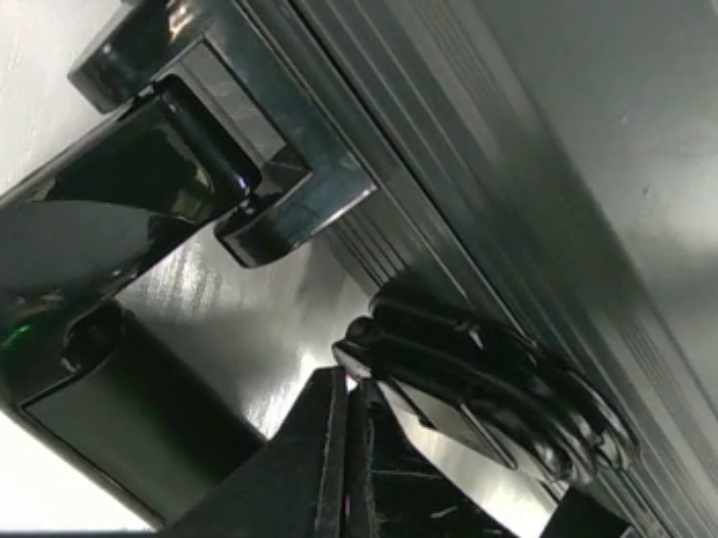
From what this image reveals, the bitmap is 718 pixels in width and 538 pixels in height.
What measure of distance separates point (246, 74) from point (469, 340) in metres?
0.060

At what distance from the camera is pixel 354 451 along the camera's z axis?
10.4 centimetres

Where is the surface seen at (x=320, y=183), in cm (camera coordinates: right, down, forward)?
(-0.6, -1.3, 12.6)

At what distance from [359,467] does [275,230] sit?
4.6 centimetres

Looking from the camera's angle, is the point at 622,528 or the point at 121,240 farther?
the point at 622,528

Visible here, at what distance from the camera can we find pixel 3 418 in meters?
0.131

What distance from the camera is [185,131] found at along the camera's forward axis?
0.120m

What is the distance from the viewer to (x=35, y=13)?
0.123m

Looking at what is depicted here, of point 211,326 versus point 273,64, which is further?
point 211,326

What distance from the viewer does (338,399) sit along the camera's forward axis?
4.95 inches

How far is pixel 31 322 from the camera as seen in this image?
123 mm

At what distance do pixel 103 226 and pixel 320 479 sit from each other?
0.054 meters

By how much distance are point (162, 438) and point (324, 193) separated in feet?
0.175

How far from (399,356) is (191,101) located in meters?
0.058

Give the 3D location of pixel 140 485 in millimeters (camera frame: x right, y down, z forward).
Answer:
(-40, 39, 143)

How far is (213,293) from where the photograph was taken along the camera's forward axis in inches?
6.26

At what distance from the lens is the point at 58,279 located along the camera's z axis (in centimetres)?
12.2

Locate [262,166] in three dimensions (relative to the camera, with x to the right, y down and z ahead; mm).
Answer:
(-15, -16, 126)

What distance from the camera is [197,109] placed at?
0.397 feet

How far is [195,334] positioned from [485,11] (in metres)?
0.089
